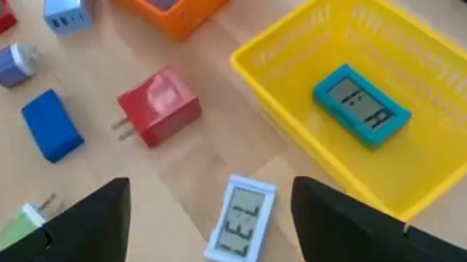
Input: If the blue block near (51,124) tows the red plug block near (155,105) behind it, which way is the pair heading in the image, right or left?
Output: Left.
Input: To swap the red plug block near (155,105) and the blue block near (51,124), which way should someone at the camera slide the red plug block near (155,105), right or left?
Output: Left.
